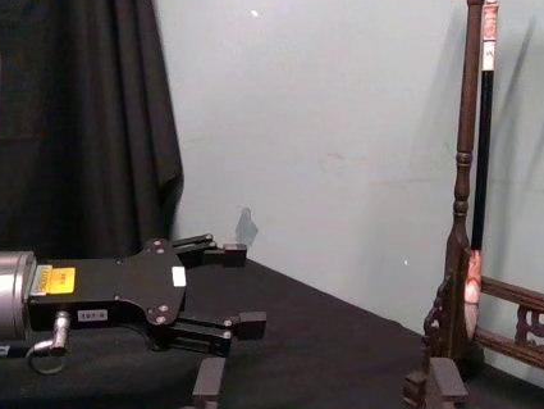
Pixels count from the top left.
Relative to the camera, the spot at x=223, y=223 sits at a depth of 86.8 cm.
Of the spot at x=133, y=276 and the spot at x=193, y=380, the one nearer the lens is the spot at x=133, y=276.
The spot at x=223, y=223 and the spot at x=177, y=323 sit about 55.2 cm from each other.
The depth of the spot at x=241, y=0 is 73.2 cm.
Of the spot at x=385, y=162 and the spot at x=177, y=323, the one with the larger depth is the spot at x=385, y=162.
